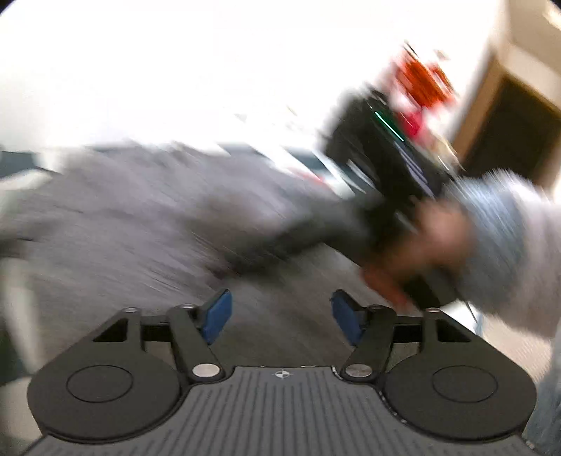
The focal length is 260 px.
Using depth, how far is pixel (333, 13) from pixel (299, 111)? Just about 26.9 cm.
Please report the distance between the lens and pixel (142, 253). Pixel (142, 253) sits about 20.5 cm away.
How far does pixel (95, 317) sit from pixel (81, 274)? Straight line: 3.6 cm.
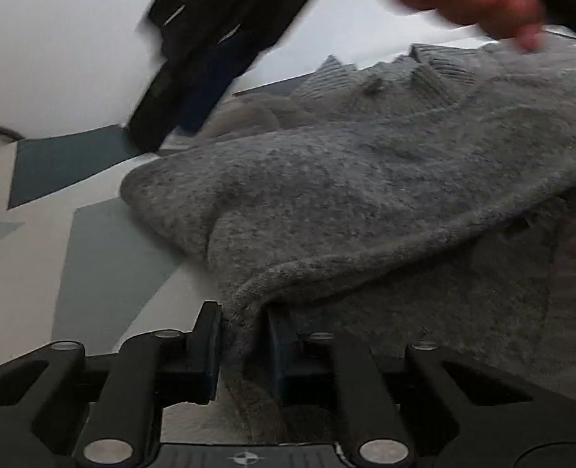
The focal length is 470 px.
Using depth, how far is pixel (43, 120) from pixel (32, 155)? Just about 3.4 cm.
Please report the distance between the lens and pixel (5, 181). Pixel (5, 181) sits about 29.4 cm away.
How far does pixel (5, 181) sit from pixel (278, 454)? Straight line: 31.4 cm.
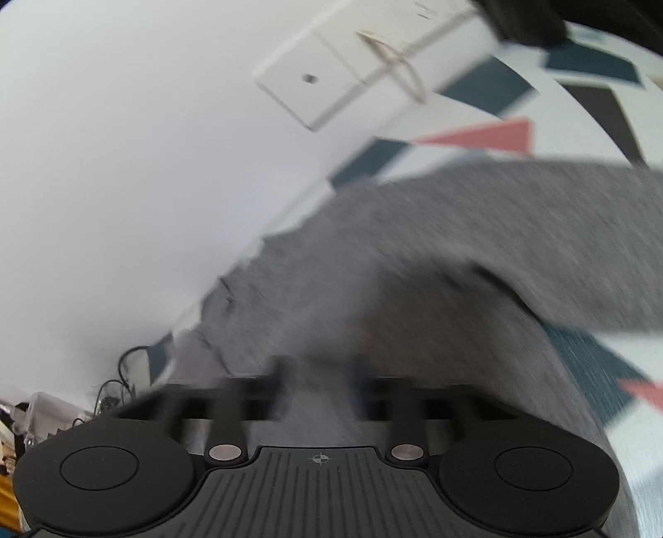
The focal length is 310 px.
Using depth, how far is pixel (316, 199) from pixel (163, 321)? Just about 33.3 cm.
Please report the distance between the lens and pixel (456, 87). Pixel (456, 87) sits about 27.7 cm away.
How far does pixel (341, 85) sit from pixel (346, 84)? Straight line: 0.7 cm.
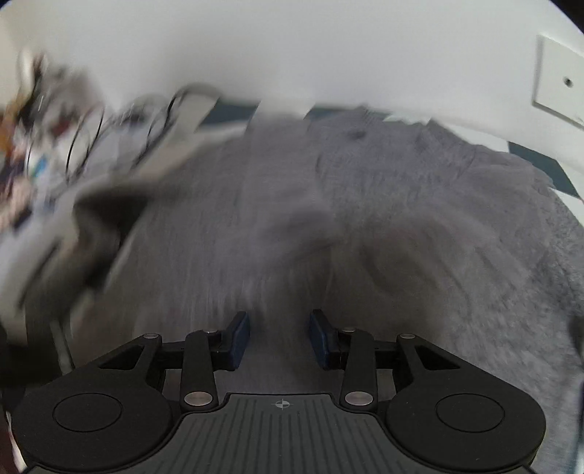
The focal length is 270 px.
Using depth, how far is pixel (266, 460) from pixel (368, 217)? Just about 16.3 cm.
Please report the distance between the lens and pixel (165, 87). Pixel (165, 87) sits about 43.5 cm away.
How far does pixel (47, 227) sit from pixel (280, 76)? Straight line: 42.3 cm.
